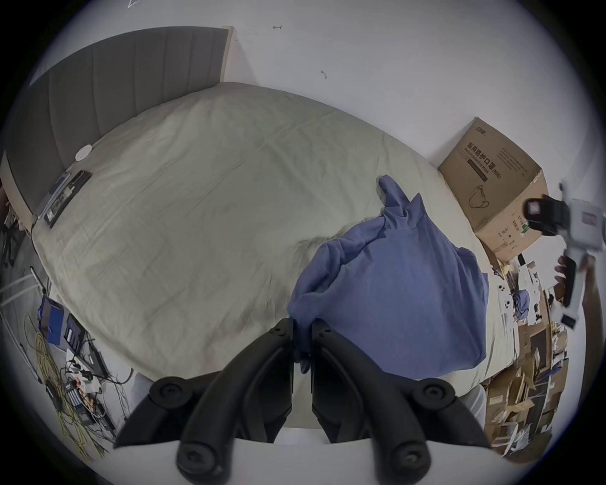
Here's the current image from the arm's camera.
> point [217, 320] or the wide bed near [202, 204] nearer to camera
Point [217, 320].
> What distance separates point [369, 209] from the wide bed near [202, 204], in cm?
About 29.9 cm.
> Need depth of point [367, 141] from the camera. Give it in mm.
About 593 mm.
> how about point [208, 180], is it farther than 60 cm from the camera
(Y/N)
N.
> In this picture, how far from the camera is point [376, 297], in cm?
About 21.8 cm.
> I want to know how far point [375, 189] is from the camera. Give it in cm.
About 39.1 cm.
